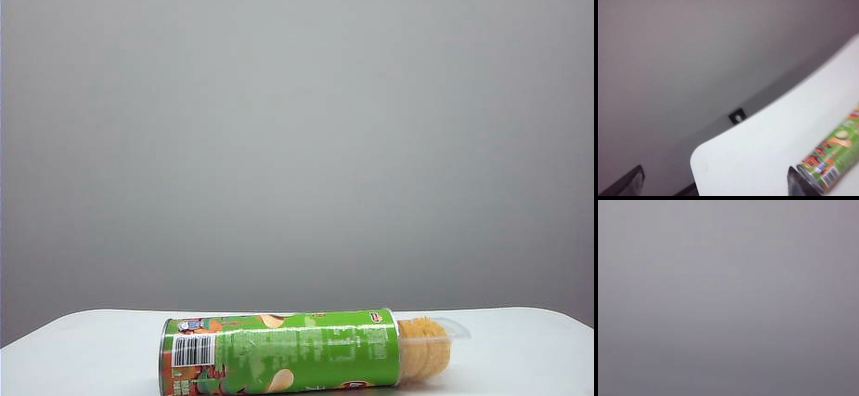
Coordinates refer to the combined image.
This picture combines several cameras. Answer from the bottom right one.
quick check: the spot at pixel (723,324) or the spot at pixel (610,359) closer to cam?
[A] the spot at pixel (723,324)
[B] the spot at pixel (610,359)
A
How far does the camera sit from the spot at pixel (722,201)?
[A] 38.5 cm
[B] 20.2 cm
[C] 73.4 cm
C
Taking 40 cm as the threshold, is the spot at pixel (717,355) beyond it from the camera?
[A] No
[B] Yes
B
